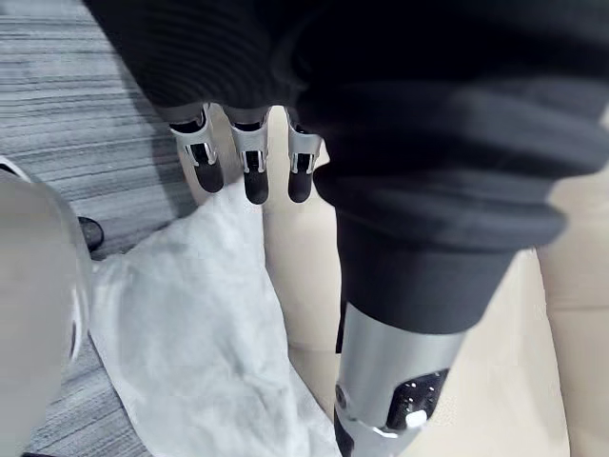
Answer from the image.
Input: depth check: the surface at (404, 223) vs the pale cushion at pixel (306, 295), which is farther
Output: the pale cushion at pixel (306, 295)
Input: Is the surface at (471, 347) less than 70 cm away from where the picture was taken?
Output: yes
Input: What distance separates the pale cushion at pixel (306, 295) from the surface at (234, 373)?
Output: 12.2 cm
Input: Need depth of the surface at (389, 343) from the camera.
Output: 6.1 cm
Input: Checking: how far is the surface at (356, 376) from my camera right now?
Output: 6.9 cm
